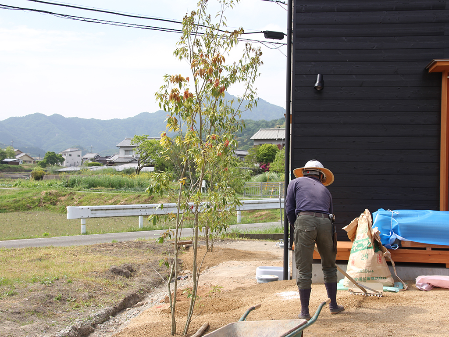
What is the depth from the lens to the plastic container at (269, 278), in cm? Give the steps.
Opposite edges: (257, 279), (278, 277)
Real span parallel to the image plane: about 38.4 cm
Span in pixels = sqrt((278 - 257)^2 + (279 - 277)^2) = 21 px
Focal length: about 330 px
Depth = focal length * real span / span in pixels = 330 * 38.4 / 21 = 603.4 cm
